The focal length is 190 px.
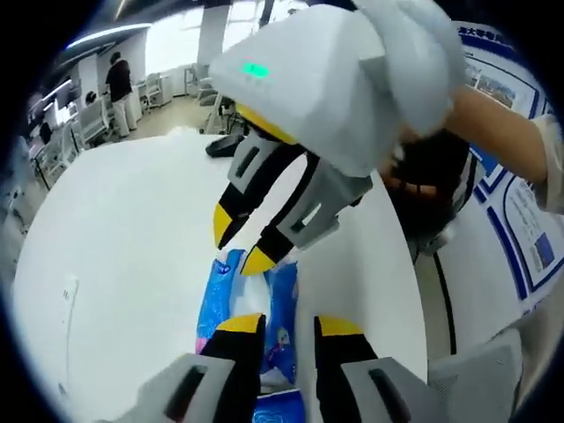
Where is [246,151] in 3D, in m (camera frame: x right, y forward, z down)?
(-0.031, 0.119, -0.055)

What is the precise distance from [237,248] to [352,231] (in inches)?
7.18

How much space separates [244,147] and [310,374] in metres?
0.23

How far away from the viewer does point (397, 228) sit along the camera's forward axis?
31.9 centimetres

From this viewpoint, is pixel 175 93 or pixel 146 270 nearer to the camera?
pixel 146 270

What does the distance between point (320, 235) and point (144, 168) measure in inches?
16.84

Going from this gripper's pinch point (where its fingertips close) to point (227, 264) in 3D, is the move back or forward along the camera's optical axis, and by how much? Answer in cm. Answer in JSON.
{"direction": "forward", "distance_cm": 6.0}

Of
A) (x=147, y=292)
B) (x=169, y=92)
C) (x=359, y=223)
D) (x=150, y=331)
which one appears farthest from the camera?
(x=169, y=92)

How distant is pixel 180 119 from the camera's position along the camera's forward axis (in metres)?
2.09

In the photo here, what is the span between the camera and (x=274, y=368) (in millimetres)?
133

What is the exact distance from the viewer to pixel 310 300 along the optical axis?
8.47 inches

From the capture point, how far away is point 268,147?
10.9 centimetres

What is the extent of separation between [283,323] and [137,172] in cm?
43.5

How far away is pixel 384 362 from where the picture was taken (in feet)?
0.17

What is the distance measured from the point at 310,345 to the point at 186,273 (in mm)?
174

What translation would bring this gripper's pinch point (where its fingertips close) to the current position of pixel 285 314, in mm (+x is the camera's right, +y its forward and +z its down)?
(-2, 30, 25)

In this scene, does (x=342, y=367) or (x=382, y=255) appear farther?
(x=382, y=255)

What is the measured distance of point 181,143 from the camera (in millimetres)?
386

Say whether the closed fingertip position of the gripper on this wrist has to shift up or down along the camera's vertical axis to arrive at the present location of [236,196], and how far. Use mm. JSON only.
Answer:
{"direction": "up", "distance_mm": 76}

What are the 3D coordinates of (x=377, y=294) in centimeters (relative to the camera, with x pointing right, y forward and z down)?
(12.2, 23.1, 9.2)

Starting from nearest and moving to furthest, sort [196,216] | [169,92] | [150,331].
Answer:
[150,331], [196,216], [169,92]

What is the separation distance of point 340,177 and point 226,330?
0.10 m

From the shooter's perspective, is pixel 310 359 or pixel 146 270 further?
pixel 146 270

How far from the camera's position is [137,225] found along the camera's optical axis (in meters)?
0.23

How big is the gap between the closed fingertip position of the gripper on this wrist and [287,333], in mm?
43

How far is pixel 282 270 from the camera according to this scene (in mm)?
174

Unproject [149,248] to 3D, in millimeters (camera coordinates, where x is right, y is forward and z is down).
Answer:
(-207, 213, 27)
